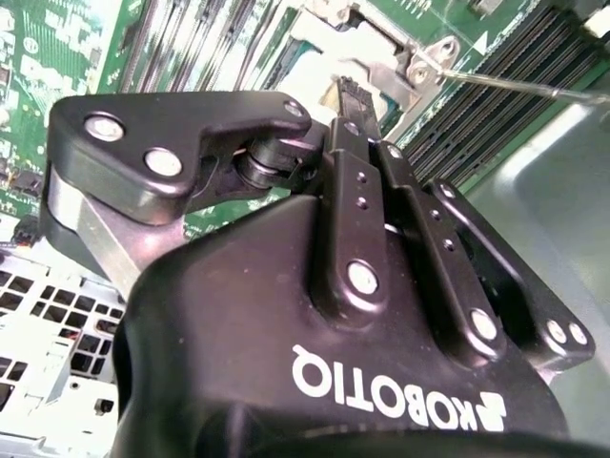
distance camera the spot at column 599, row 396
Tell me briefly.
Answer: About 4.6 inches from the camera.
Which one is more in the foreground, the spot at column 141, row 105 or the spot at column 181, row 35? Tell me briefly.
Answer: Looks like the spot at column 141, row 105.
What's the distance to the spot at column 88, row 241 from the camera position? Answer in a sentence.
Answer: The spot at column 88, row 241 sits about 3.0 inches away.
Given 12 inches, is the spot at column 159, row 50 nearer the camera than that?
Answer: Yep.
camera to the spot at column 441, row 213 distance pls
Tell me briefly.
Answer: Depth: 3.7 inches.
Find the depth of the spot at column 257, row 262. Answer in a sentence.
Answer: The depth is 2.5 inches.
